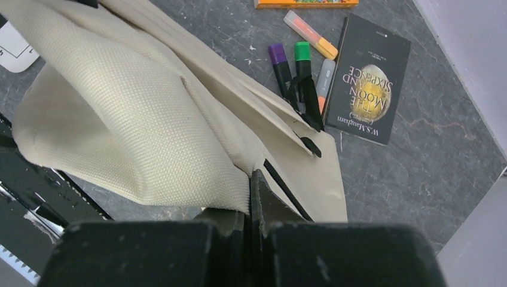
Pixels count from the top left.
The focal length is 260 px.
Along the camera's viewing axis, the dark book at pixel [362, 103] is 488 mm out.
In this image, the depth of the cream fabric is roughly 89 mm.
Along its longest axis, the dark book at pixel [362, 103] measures 215 mm.
